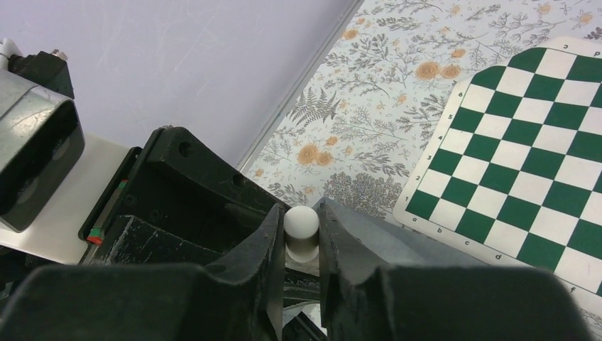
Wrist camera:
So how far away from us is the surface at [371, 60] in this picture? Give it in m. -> 0.623 m
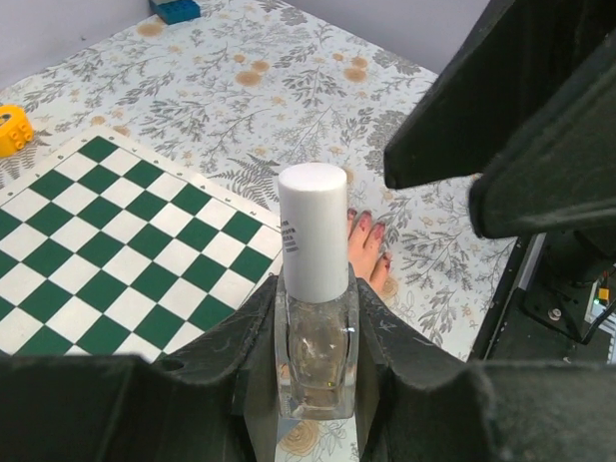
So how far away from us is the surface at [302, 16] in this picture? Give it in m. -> 0.820 m
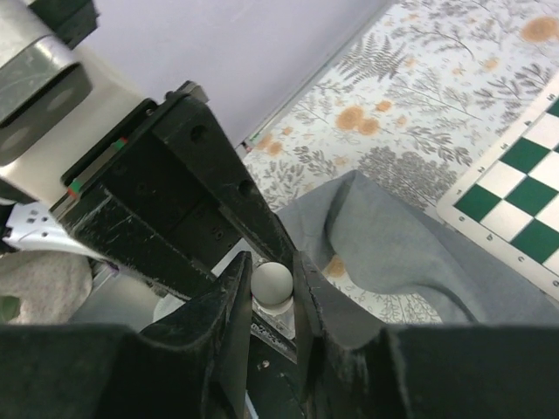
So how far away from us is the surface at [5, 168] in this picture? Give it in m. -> 0.134 m
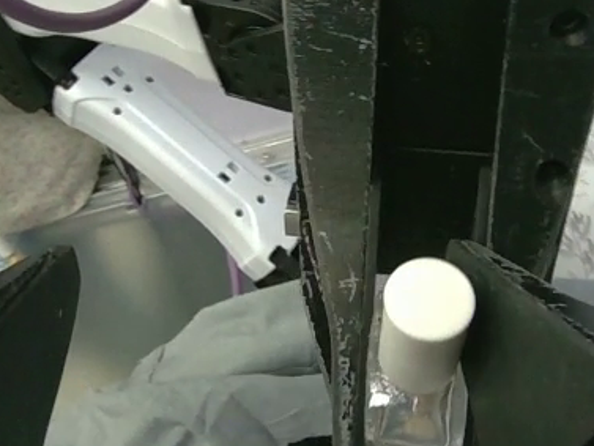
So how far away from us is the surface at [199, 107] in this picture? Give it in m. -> 0.788 m
